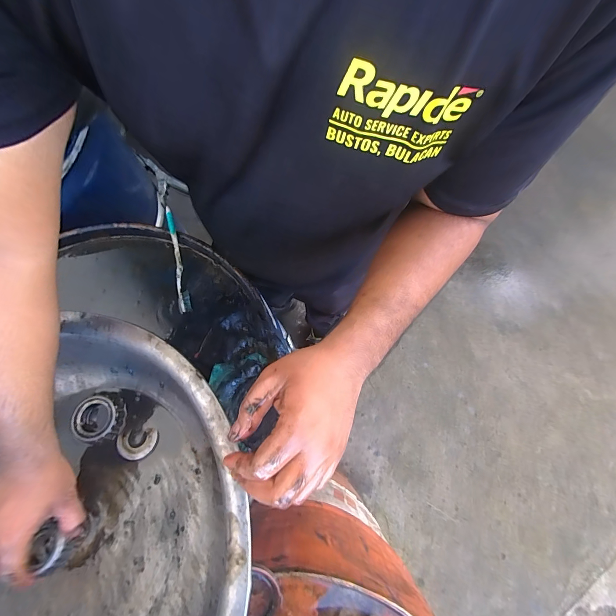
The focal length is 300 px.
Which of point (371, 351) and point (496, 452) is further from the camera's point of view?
point (496, 452)

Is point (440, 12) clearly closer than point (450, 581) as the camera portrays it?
Yes

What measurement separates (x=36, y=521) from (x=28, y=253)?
293mm

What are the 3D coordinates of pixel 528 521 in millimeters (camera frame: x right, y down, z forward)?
(897, 872, 1221)

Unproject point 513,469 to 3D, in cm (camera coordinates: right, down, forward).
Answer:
(85.7, 67.3, 124.7)

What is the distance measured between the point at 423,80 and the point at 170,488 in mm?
523

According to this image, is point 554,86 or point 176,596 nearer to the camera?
point 554,86

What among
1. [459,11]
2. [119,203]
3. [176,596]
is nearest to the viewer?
[459,11]

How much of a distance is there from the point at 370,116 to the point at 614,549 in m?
1.91

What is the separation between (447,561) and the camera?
1.18m

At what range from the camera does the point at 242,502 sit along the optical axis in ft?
0.94

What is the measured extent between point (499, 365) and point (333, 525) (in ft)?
3.77

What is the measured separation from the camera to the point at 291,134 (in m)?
0.22

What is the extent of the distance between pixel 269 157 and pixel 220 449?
0.28 metres

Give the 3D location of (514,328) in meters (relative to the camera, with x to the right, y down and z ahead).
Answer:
(0.956, 0.096, 1.387)

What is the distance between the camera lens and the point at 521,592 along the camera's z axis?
116.0 centimetres

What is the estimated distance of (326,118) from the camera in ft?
0.67

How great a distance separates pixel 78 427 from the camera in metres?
0.42

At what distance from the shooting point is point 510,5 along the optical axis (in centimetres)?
15.0

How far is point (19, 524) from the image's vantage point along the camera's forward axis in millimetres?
315

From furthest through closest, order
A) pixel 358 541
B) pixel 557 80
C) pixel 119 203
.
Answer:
pixel 119 203, pixel 358 541, pixel 557 80

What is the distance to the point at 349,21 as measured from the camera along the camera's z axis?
15.7 centimetres

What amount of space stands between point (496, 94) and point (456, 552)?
1564 mm
